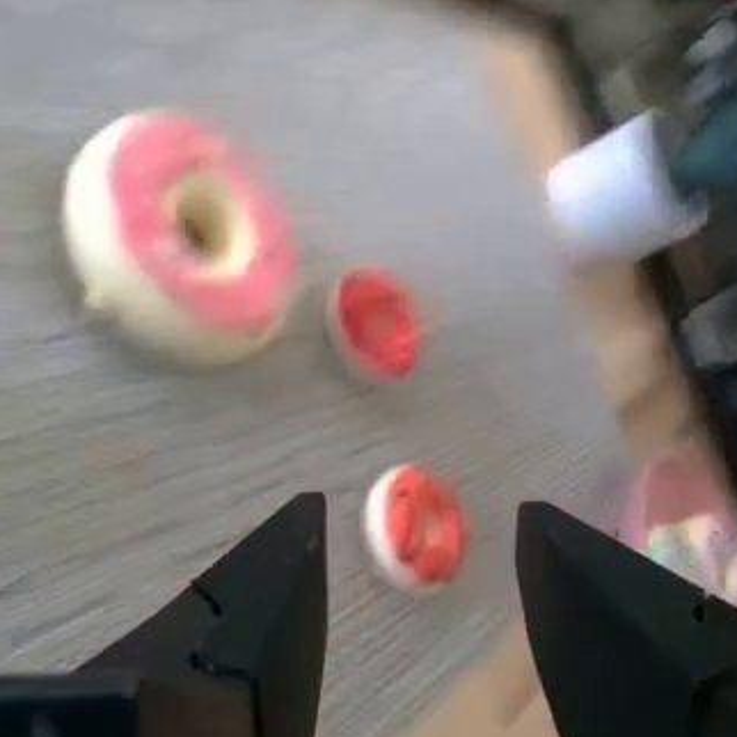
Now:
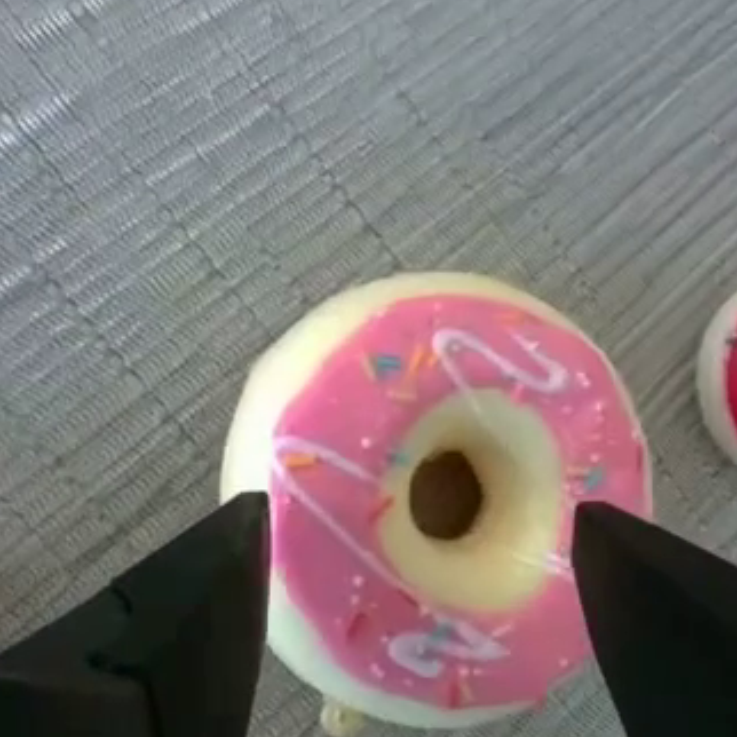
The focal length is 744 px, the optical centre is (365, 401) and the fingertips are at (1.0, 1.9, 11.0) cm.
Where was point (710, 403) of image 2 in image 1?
[329, 308]
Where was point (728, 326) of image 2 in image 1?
[345, 274]
